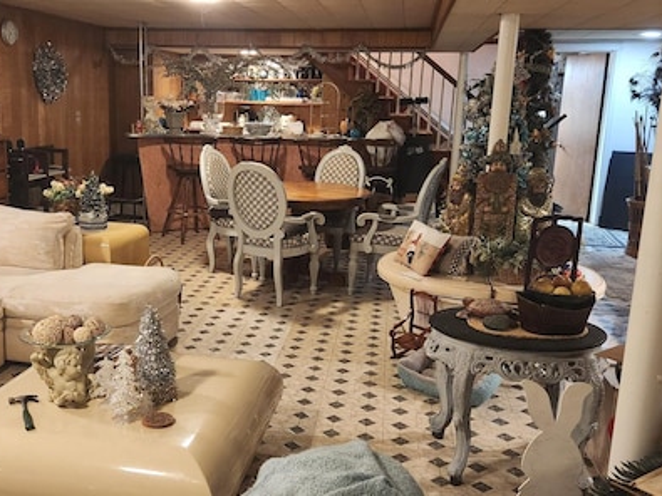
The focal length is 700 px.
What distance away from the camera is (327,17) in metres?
6.81

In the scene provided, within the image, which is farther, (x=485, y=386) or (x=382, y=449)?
(x=485, y=386)

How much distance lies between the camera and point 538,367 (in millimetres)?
2477

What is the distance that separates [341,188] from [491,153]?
6.41ft

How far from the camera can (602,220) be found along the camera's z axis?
8.90m

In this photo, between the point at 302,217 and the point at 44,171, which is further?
the point at 44,171

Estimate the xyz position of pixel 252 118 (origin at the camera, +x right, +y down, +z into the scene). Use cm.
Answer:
(-111, -182, 973)

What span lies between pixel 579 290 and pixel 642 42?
23.0 ft

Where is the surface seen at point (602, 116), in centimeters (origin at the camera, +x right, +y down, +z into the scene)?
(334, -163, 896)

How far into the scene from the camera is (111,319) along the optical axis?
3.47 m

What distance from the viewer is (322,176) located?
6.58 meters

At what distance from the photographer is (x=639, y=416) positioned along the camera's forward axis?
60.7 inches

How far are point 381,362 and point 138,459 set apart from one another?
2.09 meters

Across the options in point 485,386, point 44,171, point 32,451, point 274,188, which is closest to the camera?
point 32,451

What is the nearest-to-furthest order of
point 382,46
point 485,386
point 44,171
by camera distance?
point 485,386 < point 44,171 < point 382,46

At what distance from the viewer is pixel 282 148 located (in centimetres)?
756

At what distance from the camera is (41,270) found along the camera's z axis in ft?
13.1

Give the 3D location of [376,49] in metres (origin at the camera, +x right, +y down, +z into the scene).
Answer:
(0.49, -2.20, 7.79)

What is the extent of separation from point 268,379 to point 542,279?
1123 mm

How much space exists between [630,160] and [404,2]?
4.29 meters

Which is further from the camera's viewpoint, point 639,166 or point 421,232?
point 639,166

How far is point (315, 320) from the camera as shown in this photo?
4.74 metres

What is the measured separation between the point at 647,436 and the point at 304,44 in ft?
22.6
